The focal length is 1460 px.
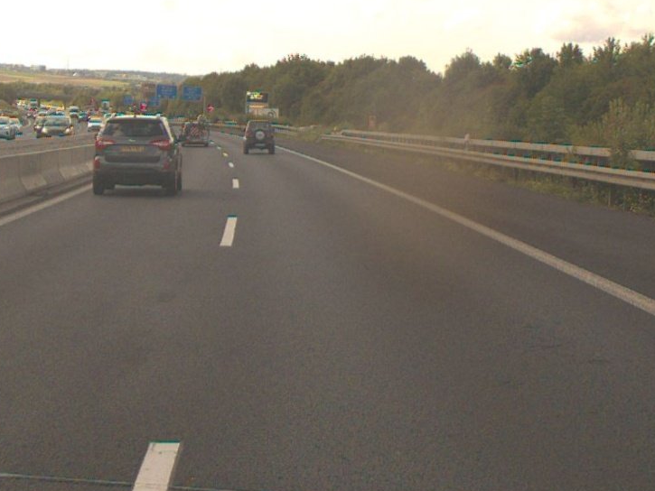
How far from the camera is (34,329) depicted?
35.7 feet

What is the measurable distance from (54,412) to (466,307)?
17.6 feet

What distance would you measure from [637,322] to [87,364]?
4639mm

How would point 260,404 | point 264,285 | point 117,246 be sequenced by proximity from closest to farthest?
point 260,404 → point 264,285 → point 117,246

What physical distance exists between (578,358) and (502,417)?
7.66 feet

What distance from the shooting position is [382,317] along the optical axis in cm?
1190

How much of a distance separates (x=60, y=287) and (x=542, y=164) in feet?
90.2

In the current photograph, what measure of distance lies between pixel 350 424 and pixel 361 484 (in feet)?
4.17

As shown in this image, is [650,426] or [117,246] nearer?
[650,426]

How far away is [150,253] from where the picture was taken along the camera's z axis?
17.6 meters

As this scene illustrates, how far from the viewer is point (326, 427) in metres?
7.63

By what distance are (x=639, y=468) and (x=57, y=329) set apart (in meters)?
5.55

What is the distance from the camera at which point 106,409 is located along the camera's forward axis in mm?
7957

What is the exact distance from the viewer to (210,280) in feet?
48.0

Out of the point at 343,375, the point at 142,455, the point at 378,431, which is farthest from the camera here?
the point at 343,375

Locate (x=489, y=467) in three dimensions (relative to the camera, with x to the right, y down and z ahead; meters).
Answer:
(0.73, 0.96, 6.76)

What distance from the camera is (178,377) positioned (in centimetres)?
898

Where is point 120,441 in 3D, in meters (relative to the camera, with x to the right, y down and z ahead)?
(-1.00, 0.90, 7.09)

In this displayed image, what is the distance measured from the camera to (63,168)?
38786 mm

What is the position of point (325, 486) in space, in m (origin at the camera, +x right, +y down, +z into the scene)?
(-0.01, 0.99, 6.40)

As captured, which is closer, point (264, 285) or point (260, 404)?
point (260, 404)

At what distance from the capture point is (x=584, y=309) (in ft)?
41.4

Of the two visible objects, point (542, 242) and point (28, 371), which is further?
point (542, 242)
